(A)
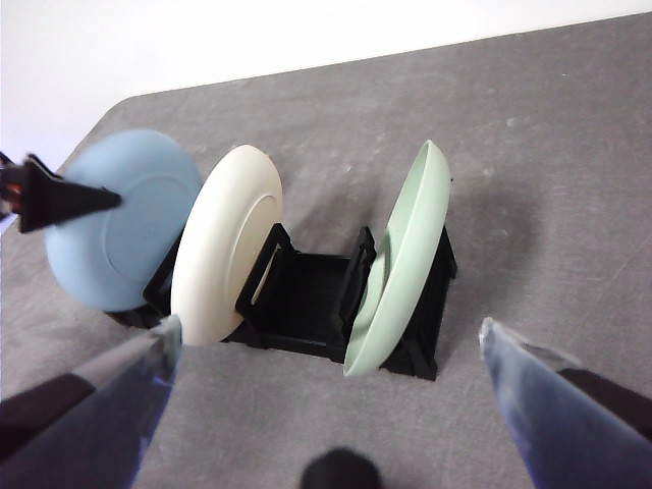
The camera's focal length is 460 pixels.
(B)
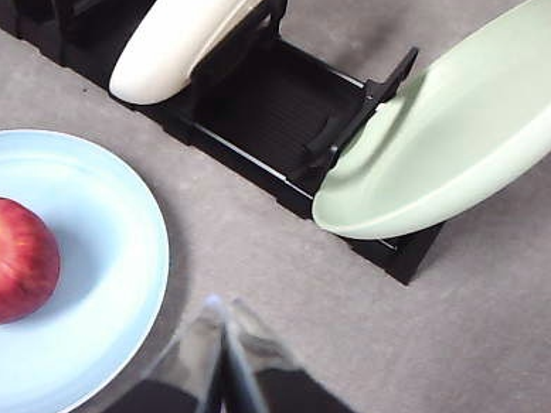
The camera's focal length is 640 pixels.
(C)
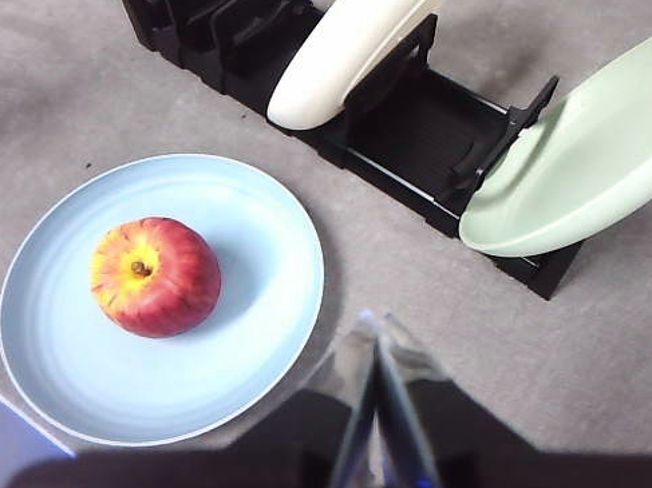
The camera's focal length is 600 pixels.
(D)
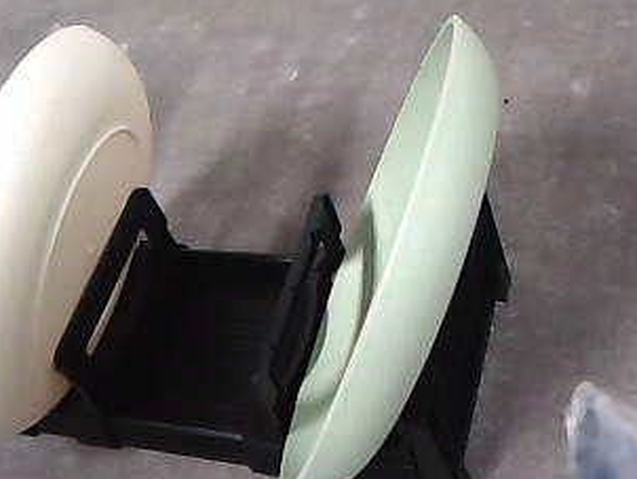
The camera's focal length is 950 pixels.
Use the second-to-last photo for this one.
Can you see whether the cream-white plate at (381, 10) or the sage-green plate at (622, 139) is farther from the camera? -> the sage-green plate
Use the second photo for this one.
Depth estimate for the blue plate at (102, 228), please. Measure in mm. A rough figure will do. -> About 411 mm.
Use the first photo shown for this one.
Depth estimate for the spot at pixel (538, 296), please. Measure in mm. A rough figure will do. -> I'd estimate 412 mm.
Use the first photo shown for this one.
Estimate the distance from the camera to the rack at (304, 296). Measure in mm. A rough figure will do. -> Around 501 mm.
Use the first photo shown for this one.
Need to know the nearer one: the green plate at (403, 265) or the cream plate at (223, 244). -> The green plate is closer to the camera.
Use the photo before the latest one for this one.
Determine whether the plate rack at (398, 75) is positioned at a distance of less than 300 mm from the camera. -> No
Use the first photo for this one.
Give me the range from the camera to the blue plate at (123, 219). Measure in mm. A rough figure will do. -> Looks like 432 mm.
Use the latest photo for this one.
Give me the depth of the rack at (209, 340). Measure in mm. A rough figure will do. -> Maybe 497 mm.
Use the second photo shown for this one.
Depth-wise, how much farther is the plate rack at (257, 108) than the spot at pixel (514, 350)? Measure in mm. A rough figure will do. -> by 73 mm
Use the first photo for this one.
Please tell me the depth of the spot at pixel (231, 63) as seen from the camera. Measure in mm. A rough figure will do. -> Close to 876 mm.
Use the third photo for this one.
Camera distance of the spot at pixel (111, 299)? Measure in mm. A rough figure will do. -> 351 mm, roughly.
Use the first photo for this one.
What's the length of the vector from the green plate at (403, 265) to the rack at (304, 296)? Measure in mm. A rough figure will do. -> Around 245 mm, point to point.
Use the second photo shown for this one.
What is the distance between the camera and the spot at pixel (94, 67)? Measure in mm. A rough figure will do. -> 464 mm from the camera.
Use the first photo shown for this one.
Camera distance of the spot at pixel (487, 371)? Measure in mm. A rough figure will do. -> Maybe 388 mm.
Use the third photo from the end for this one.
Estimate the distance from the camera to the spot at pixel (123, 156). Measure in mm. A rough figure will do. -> Around 449 mm.
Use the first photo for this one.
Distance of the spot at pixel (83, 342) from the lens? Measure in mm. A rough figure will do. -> Estimated at 587 mm.
